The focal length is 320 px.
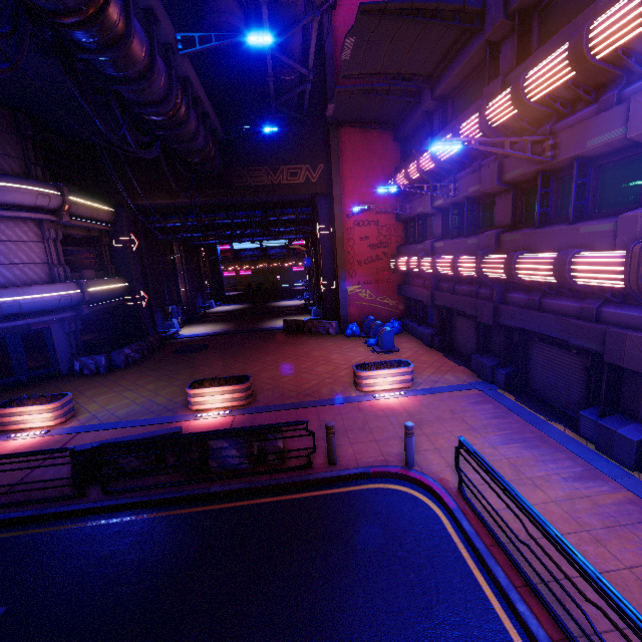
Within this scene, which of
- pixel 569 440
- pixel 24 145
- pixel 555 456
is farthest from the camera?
pixel 24 145

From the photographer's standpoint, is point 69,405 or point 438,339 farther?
point 438,339

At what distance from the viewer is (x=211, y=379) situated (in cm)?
1198

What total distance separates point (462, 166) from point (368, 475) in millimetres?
12468

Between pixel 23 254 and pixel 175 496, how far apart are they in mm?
14557

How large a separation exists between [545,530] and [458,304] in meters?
10.5

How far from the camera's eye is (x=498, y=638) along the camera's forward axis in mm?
4340

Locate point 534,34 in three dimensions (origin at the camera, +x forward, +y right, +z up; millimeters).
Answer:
(9320, 6189, 8315)

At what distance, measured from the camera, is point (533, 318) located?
31.5 ft

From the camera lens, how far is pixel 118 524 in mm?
6773

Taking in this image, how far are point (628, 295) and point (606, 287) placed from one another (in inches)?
24.7

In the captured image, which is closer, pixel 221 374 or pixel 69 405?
pixel 69 405

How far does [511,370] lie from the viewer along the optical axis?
36.7 feet

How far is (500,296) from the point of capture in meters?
11.2

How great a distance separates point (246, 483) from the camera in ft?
24.5

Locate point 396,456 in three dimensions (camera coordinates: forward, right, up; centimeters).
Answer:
(805, 190, -341)

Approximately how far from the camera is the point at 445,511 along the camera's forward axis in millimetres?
6516

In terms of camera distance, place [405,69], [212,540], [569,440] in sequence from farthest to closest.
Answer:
1. [405,69]
2. [569,440]
3. [212,540]

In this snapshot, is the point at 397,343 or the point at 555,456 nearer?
the point at 555,456

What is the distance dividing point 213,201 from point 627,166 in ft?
68.5

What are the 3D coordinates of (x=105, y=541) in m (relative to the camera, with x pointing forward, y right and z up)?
(6.36, -4.27, -4.36)

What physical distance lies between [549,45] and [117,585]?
15090 mm

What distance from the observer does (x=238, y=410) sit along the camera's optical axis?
11141 millimetres
